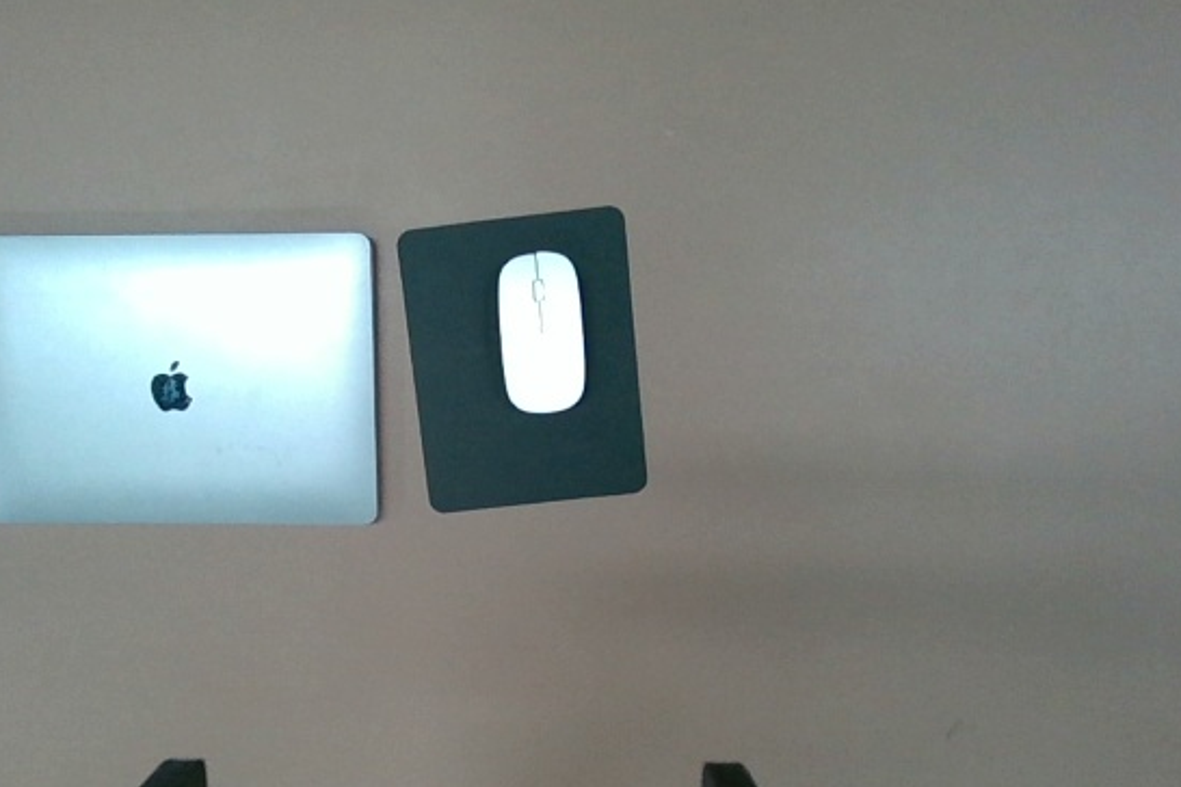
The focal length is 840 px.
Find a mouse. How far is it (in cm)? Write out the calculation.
Location: (539, 290)
Endpoints: (534, 254), (548, 411)
Span in pixels = sqrt((548 - 534)^2 + (411 - 254)^2) = 158 px
True span ≈ 11.2 cm
Depth = focal length * true span / span in pixels = 840 * 11.2 / 158 = 59.5 cm
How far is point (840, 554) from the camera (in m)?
0.638
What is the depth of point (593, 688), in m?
0.659
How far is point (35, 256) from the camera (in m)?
0.608
